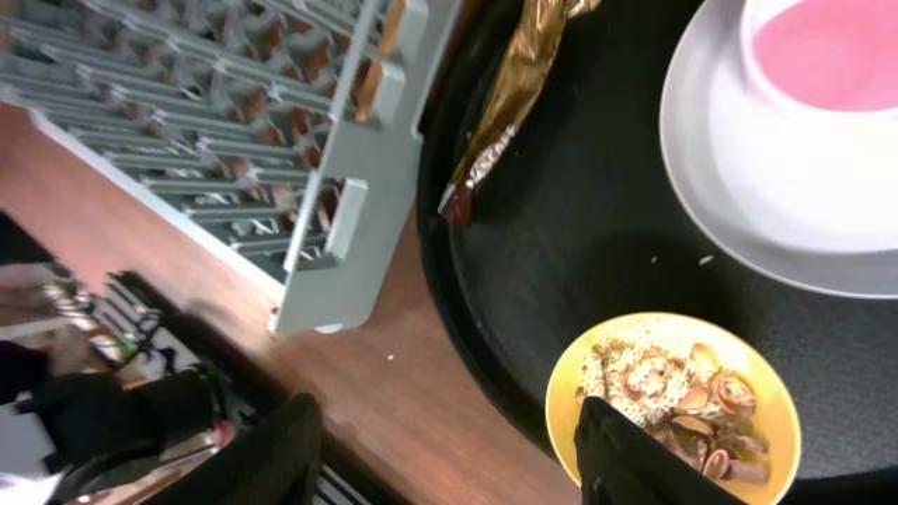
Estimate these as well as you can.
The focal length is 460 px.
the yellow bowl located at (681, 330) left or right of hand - Right
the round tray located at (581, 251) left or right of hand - Right
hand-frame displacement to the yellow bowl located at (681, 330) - Right 5.3 inches, then down 3.1 inches, then forward 5.8 inches
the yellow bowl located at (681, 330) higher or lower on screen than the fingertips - Higher
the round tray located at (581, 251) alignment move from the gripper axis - Right 3.4 inches, then down 2.0 inches
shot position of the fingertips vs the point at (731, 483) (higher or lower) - Higher
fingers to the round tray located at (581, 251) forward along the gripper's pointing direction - 7.7 inches
